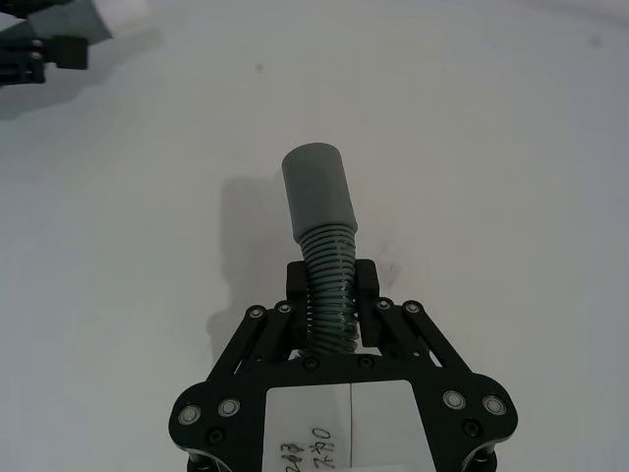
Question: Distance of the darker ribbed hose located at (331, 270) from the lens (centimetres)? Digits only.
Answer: 15.9

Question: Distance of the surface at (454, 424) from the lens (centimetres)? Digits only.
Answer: 9.8

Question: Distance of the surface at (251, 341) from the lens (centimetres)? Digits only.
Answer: 13.8

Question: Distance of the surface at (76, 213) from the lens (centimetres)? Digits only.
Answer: 18.5

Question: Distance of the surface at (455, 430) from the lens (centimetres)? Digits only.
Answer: 9.7

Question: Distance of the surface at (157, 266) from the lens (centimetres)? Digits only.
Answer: 17.5

